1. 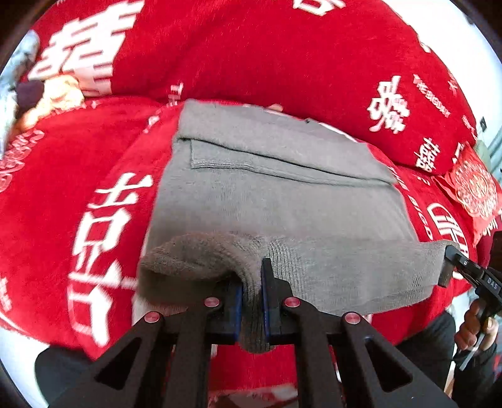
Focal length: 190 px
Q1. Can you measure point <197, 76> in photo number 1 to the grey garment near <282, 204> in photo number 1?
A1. 35.1 centimetres

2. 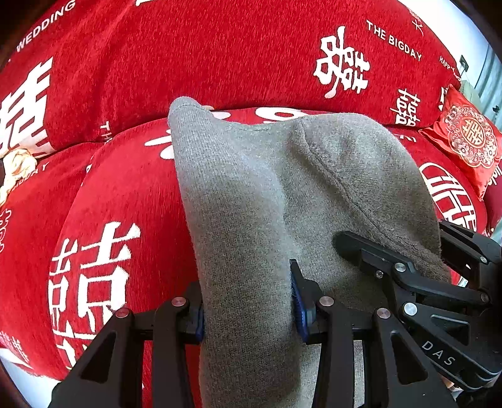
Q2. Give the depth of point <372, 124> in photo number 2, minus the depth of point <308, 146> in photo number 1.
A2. -16.5 centimetres

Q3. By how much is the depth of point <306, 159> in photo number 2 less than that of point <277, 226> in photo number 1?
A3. 5.6 centimetres

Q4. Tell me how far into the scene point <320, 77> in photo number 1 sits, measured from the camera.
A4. 36.4 centimetres

